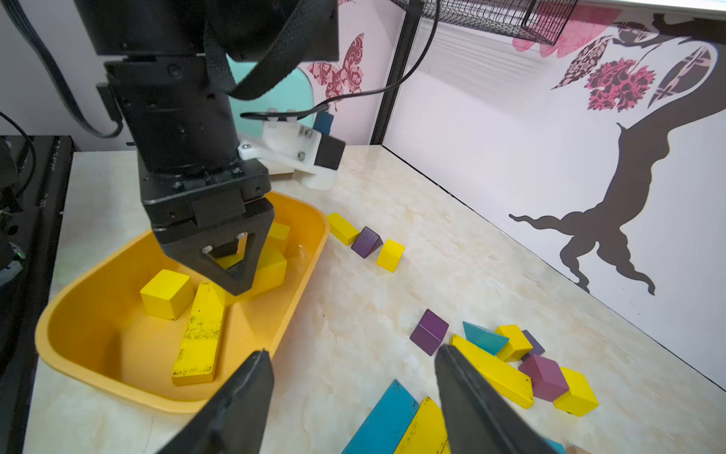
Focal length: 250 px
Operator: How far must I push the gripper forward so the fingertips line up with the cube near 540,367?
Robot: roughly 12.4 centimetres
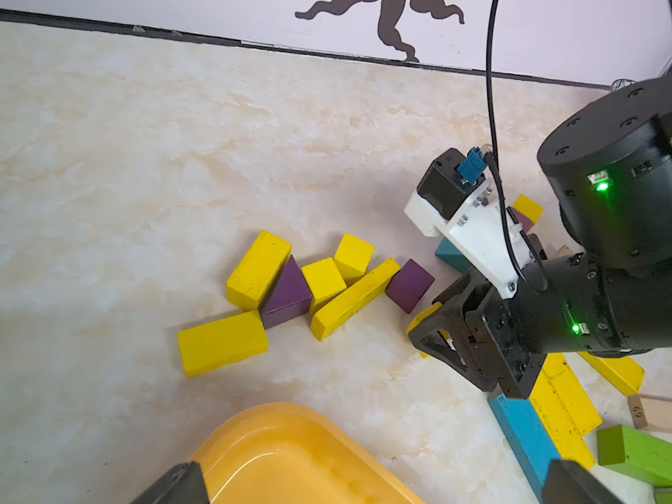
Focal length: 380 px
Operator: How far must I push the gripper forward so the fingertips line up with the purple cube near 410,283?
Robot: roughly 23.6 centimetres
